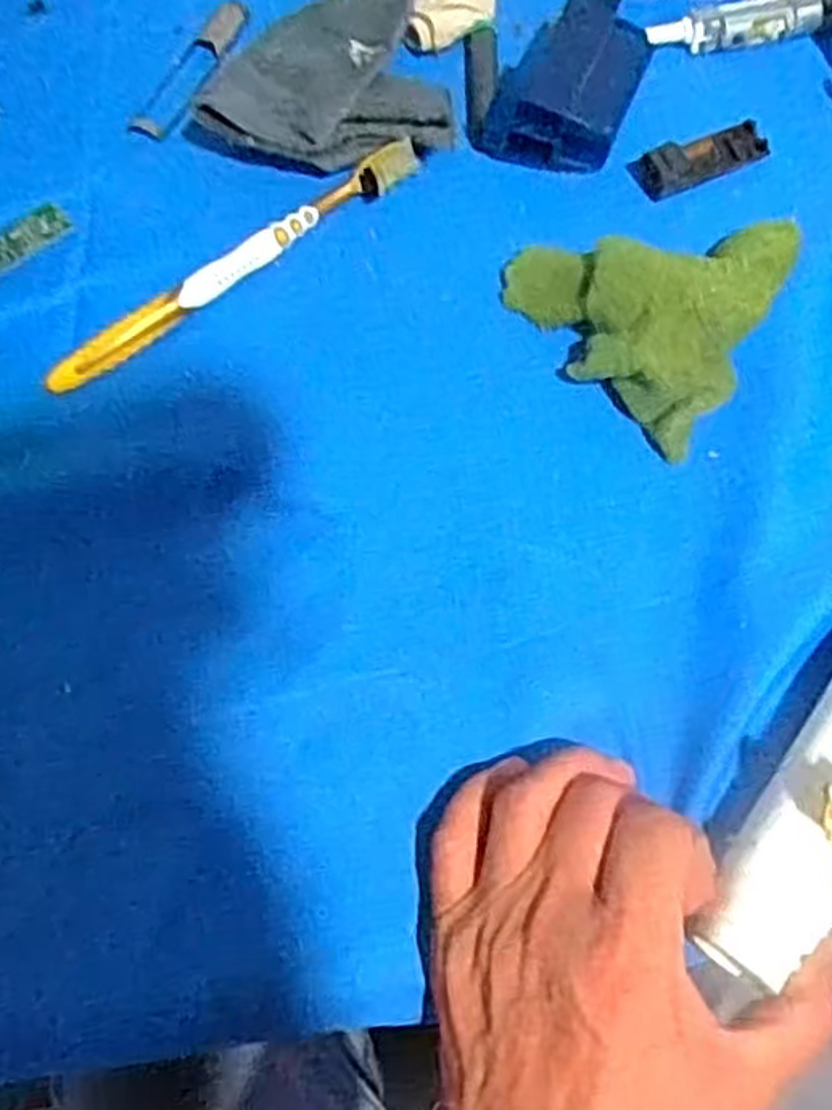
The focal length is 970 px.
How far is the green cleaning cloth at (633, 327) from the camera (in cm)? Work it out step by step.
Opposite edges: (501, 271), (793, 269)
Physical size parallel to the image plane ≈ 11.4 cm
Size in pixels = √((793 - 501)² + (271 - 269)²) = 292 px
Distance from the camera = focal length × physical size / size in pixels = 970 × 11.4 / 292 = 37.9 cm
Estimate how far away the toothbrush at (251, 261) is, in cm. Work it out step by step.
Opposite edges: (46, 391), (413, 150)
Physical size parallel to the image plane ≈ 18.5 cm
Size in pixels = √((413 - 46)² + (391 - 150)²) = 439 px
Distance from the camera = focal length × physical size / size in pixels = 970 × 18.5 / 439 = 40.9 cm
